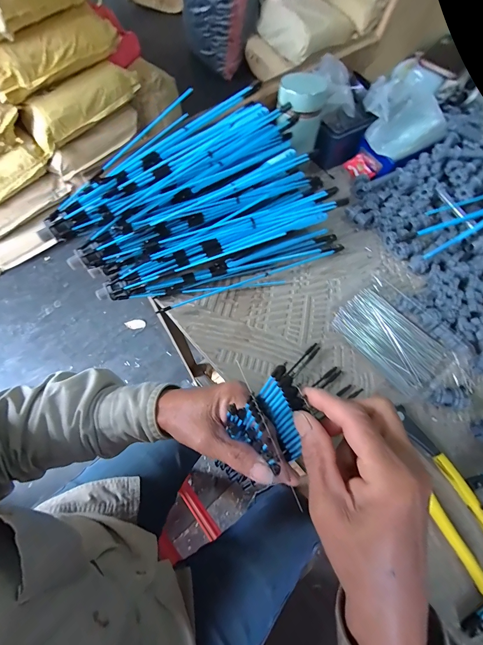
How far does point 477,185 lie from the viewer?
0.424m

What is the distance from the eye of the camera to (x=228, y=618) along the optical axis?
1.279 ft

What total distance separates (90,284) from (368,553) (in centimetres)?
128.1

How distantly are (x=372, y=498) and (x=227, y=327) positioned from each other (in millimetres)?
244

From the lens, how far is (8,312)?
3.897 ft

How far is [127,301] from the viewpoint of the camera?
3.921 feet

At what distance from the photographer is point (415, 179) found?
43.3cm

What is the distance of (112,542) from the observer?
35.9 centimetres

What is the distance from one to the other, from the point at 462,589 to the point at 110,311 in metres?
1.194

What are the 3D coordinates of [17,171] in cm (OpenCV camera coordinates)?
(-78.1, -52.7, 104.8)

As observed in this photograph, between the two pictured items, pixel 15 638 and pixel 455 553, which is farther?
pixel 455 553

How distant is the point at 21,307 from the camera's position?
120.3 cm

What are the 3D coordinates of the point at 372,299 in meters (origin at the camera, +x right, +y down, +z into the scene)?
(0.169, -0.029, 0.387)

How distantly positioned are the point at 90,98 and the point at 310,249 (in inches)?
44.71

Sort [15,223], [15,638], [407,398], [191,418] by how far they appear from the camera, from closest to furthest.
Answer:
[15,638], [191,418], [407,398], [15,223]

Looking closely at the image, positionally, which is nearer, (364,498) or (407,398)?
(364,498)

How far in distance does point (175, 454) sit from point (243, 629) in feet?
0.778

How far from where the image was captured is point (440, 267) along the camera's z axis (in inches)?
15.38

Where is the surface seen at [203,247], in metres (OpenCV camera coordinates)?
(-0.047, -0.091, 0.368)

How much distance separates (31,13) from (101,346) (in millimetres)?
999

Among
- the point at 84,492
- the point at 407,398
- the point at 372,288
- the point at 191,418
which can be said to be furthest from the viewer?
the point at 84,492

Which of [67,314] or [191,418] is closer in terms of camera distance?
[191,418]

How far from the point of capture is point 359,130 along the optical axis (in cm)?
45.7
